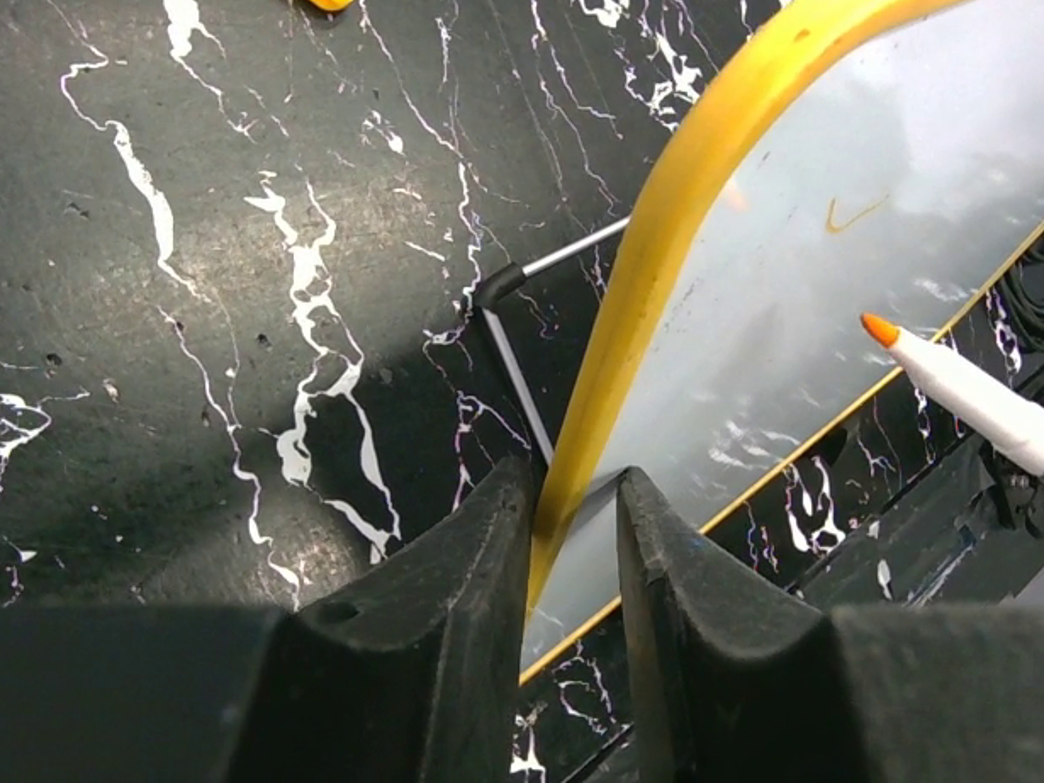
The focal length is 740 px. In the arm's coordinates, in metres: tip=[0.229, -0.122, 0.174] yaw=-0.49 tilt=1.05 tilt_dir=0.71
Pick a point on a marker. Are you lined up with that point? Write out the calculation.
Marker: at (1012, 422)
Going straight down, the gripper lands at: (350, 449)
Gap right in the picture ≈ 0.043 m
Gap up in the picture ≈ 0.009 m
Picture right, in the arm's axes = (cos(yaw), sin(yaw)) = (cos(-0.49), sin(-0.49)) = (0.882, -0.471)
Picture up, in the arm's axes = (-sin(yaw), cos(yaw)) = (0.471, 0.882)
Move = gap right × picture right + gap up × picture up = 0.043 × (0.882, -0.471) + 0.009 × (0.471, 0.882) = (0.042, -0.012) m
New position = tip + move = (0.229, -0.122) + (0.042, -0.012) = (0.271, -0.134) m
Length of the move = √(0.042² + (-0.012)²) = 0.044 m
Lined up (within 0.02 m)? 0.044 ≥ 0.02, so no
